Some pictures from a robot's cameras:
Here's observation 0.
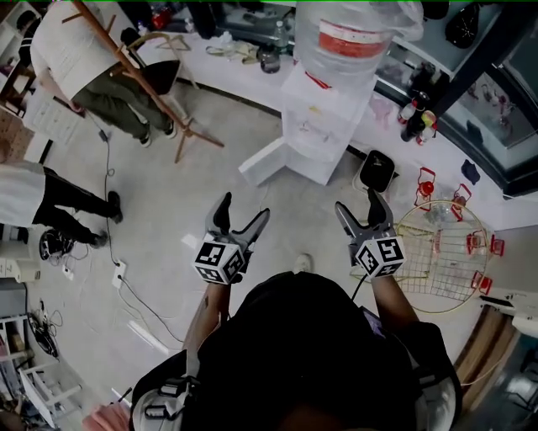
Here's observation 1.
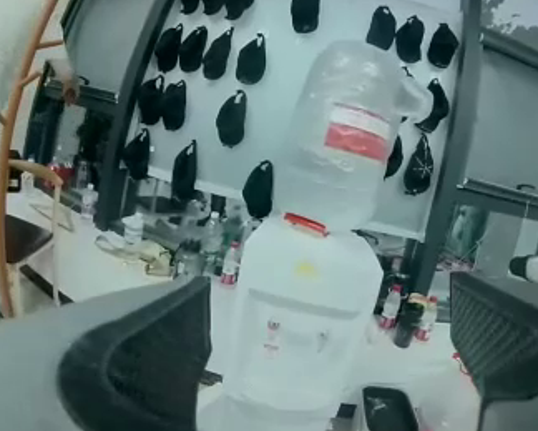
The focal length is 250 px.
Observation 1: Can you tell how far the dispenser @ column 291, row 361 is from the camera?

About 60.6 centimeters.

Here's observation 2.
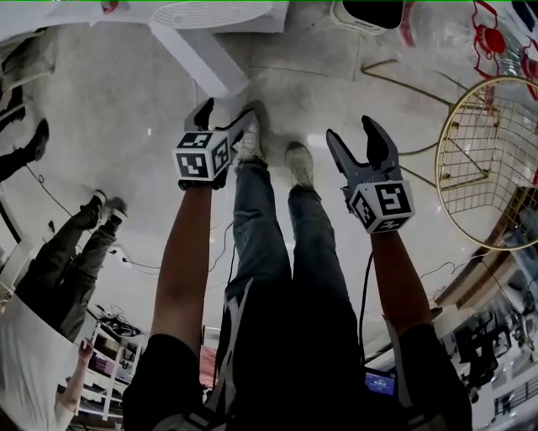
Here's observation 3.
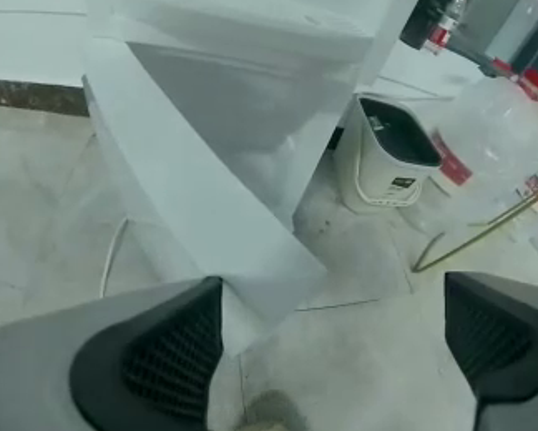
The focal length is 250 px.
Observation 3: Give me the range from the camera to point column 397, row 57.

About 49.1 centimeters.

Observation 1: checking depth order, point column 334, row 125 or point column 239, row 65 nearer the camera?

Point column 334, row 125.

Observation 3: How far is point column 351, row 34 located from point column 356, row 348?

About 53.1 centimeters.

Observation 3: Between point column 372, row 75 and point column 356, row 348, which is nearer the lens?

Point column 372, row 75.

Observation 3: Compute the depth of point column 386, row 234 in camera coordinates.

About 62.6 centimeters.

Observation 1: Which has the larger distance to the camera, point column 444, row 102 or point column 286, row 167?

Point column 444, row 102.

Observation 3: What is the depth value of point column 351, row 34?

About 17.5 centimeters.

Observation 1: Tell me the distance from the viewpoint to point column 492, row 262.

About 108.9 centimeters.

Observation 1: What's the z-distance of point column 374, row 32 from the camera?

About 90.4 centimeters.

